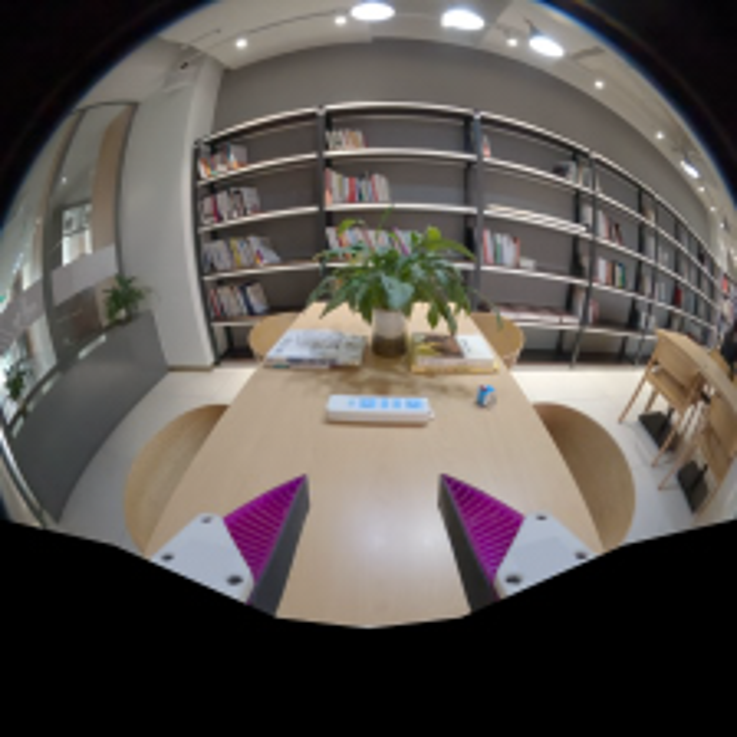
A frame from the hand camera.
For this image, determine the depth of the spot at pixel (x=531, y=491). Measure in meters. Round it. 0.37 m.
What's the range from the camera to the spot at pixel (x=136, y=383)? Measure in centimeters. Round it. 180 cm.
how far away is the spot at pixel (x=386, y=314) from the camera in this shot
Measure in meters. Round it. 0.73 m.
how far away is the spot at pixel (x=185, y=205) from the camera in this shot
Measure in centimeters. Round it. 160 cm.
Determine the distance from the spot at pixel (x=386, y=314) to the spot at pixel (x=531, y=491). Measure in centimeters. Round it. 53 cm.
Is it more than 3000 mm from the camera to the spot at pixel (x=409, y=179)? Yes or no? No.
